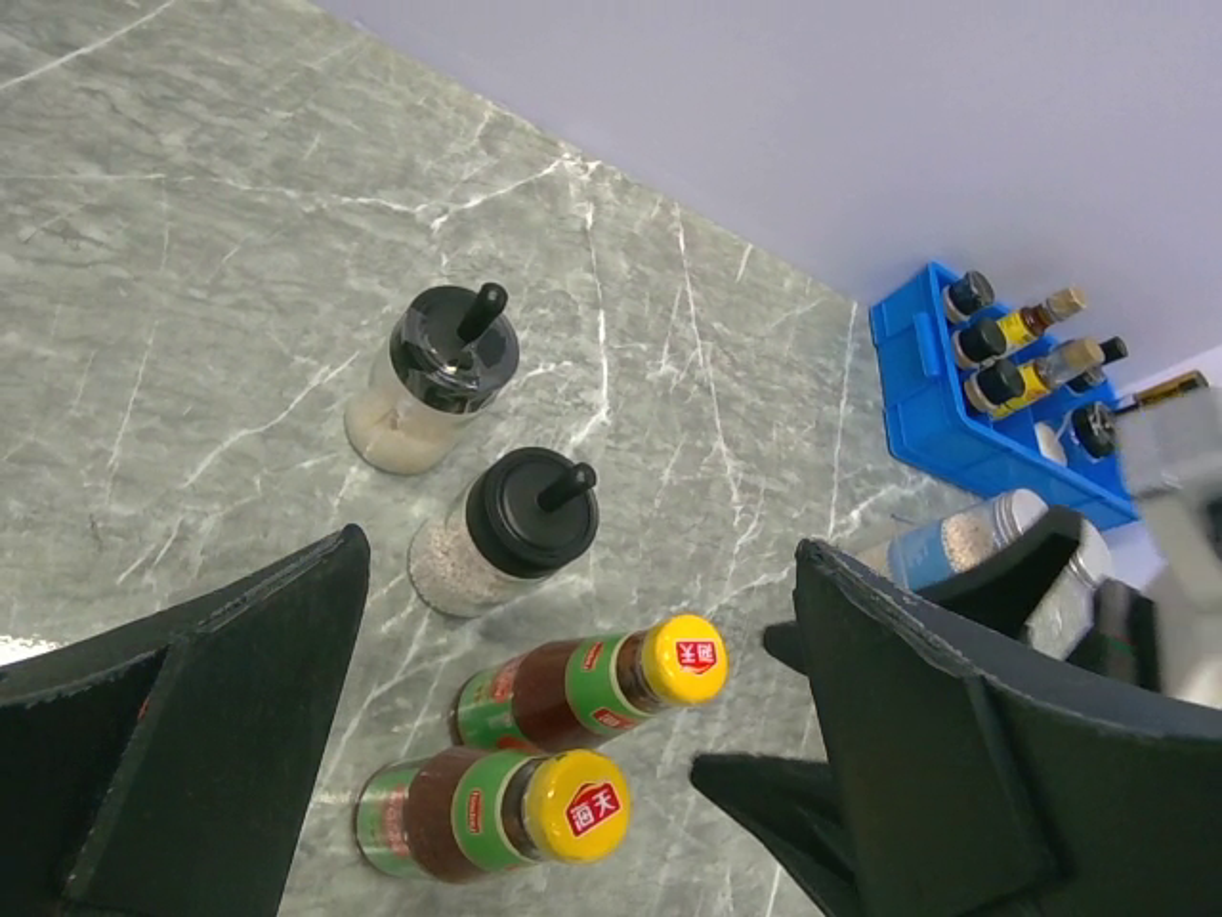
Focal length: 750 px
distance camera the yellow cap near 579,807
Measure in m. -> Estimated at 0.229 m.
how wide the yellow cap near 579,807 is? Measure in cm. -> It measures about 3.3 cm.
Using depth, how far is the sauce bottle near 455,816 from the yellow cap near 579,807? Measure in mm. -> Somewhere around 63 mm.
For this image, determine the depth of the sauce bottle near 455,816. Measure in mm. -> It's 267 mm away.
